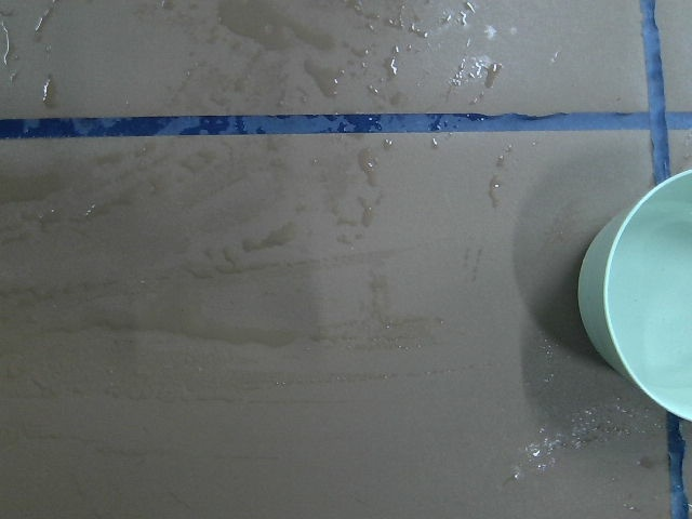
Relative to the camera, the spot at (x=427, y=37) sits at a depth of 272 millimetres.
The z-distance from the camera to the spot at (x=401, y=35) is 271 millimetres.
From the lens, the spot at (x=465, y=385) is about 265 millimetres away.
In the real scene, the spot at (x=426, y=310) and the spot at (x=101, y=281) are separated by 167 millimetres, point to point.
